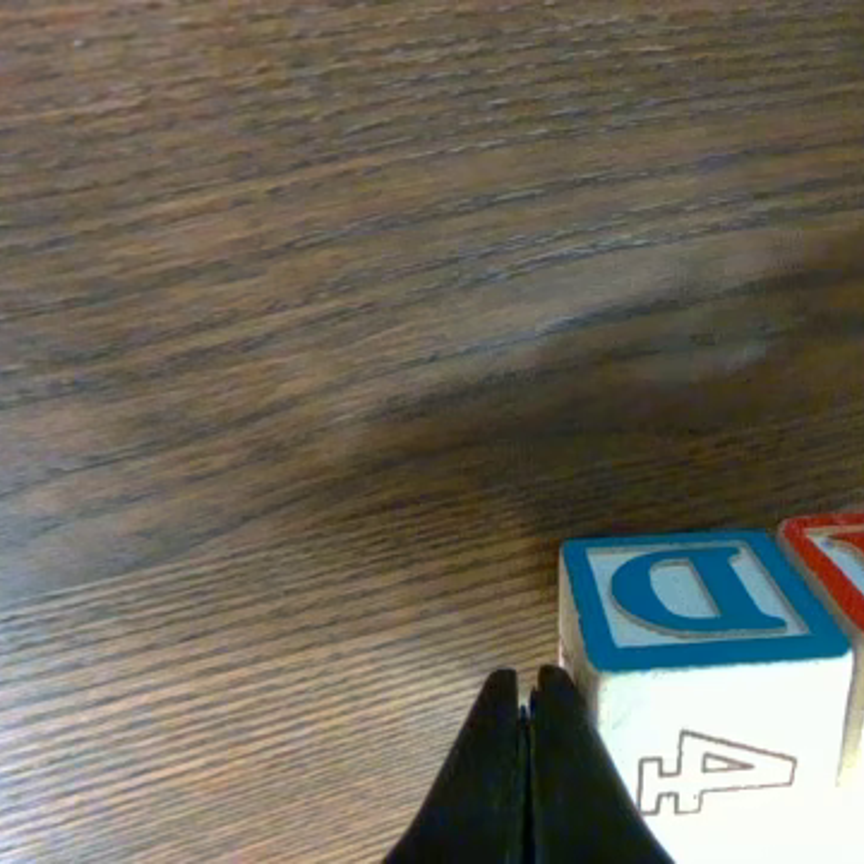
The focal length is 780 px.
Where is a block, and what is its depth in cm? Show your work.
Position in the image: (704, 639)
Edge pixels: (588, 701), (847, 692)
Size in pixels = sqrt((847 - 588)^2 + (701 - 692)^2) = 259 px
True size ≈ 2.8 cm
Distance = focal length * true size / size in pixels = 780 * 2.8 / 259 = 8.4 cm
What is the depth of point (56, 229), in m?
0.079
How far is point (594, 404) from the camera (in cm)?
10.6
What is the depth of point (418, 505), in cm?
10.2
